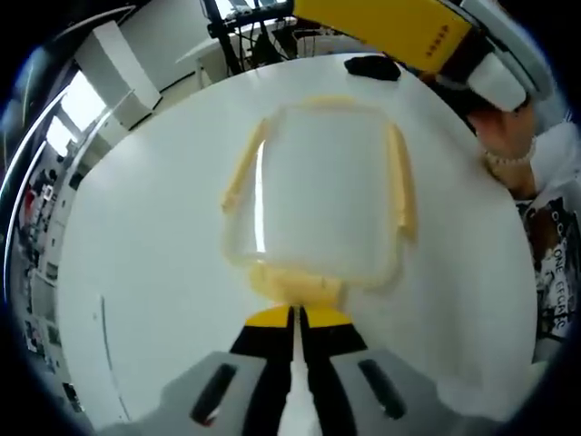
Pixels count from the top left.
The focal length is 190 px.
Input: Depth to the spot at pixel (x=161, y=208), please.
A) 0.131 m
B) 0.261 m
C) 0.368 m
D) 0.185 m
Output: D
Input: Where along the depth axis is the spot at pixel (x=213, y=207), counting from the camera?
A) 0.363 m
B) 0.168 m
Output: B
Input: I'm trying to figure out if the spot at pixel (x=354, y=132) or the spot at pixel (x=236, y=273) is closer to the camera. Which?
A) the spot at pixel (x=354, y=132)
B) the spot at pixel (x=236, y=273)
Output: B
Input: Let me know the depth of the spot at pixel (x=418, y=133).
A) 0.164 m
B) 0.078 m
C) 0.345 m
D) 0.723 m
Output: A
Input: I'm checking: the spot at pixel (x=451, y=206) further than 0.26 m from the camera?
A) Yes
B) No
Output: B
